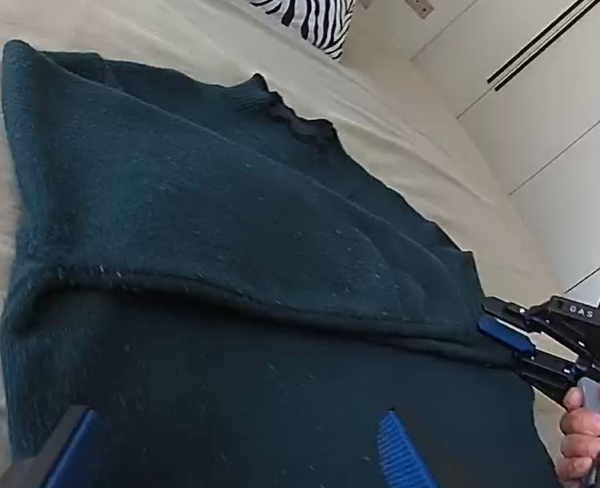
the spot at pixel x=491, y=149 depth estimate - 1.966 m.
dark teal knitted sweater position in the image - x=223, y=288
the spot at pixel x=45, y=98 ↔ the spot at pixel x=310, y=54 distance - 0.554 m.
